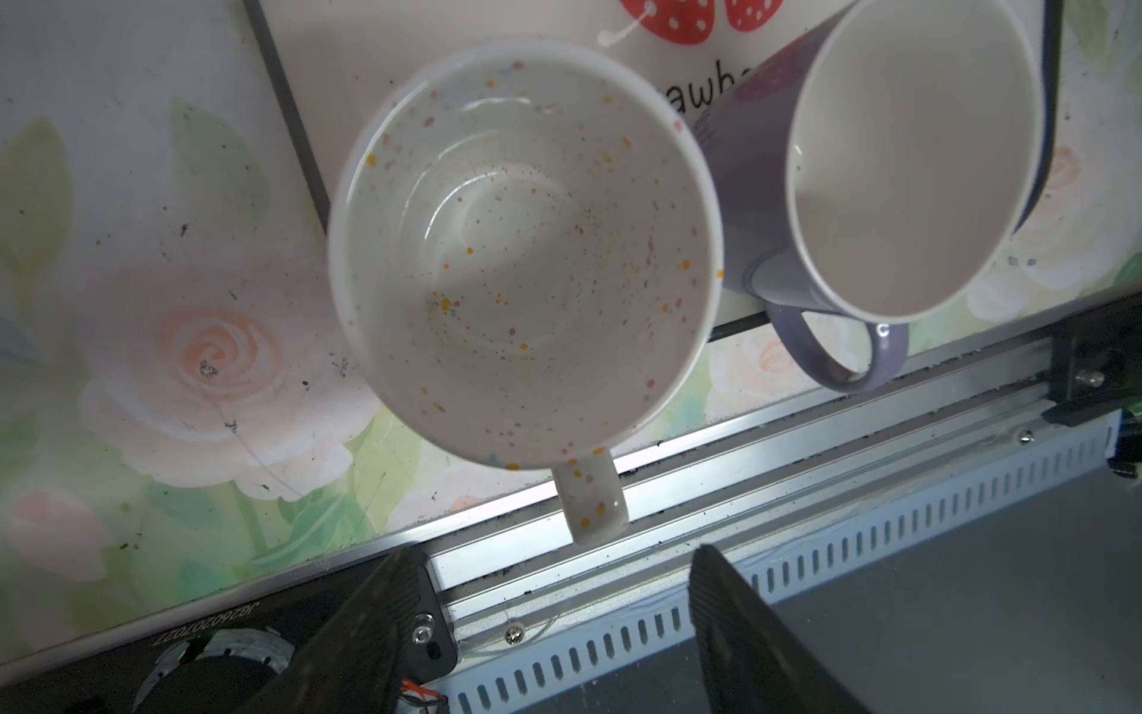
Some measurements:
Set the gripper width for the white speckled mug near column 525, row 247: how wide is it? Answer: 87 millimeters
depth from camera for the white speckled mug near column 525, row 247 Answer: 171 millimeters
